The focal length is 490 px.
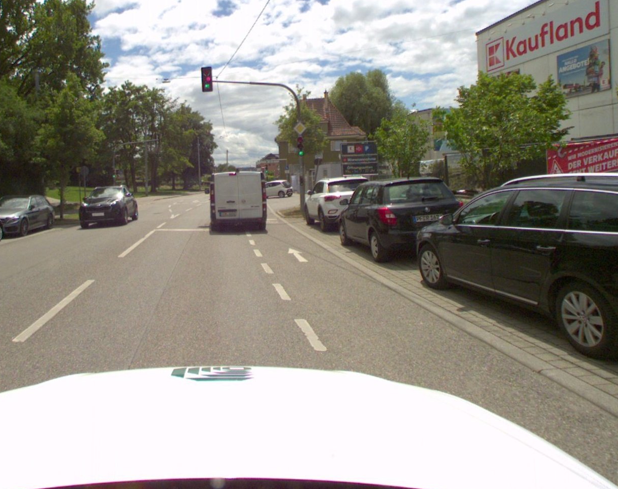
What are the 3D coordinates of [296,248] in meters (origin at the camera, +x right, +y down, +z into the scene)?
(-0.38, 0.08, 11.51)

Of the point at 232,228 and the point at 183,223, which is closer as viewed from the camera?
the point at 232,228

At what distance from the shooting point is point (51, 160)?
2174cm

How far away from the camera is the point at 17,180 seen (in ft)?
79.3

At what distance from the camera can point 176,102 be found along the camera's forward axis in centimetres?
7417

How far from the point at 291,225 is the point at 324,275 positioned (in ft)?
30.8

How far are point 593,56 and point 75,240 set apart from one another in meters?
28.4

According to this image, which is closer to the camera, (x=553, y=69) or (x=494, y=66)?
(x=553, y=69)

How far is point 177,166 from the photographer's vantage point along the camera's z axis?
2832 inches

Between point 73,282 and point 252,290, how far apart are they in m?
2.89

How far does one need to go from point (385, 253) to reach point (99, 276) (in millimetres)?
5081

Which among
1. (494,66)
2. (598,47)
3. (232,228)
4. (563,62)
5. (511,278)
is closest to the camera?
(511,278)

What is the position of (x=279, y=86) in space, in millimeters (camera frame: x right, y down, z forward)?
(-1306, -6652, 20526)

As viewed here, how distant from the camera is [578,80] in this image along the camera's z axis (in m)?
30.0

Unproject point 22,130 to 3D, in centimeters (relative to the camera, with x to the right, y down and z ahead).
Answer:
(-1415, -543, 2153)

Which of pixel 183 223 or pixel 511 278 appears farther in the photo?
pixel 183 223

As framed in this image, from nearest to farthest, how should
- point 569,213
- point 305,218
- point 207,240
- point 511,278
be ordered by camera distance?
point 569,213, point 511,278, point 207,240, point 305,218

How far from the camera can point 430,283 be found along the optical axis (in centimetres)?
743

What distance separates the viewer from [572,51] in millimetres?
30151

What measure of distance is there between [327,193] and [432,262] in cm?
760

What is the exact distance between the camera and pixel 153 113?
68041 millimetres

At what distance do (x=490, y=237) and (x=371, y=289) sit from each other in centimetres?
196

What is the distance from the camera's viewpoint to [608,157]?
1721 centimetres
